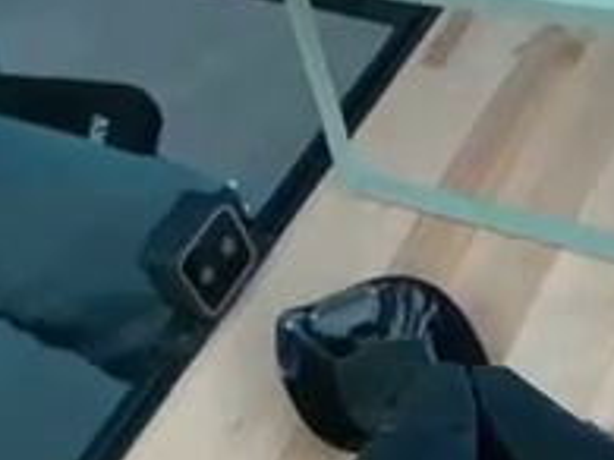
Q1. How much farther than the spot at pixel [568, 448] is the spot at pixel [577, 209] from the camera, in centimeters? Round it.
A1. ~42 cm

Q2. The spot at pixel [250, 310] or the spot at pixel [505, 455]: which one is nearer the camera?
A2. The spot at pixel [505, 455]

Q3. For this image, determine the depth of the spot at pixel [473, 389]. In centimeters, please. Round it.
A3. ~10 cm

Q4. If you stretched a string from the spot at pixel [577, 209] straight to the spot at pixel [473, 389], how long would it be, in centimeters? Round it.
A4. ~42 cm

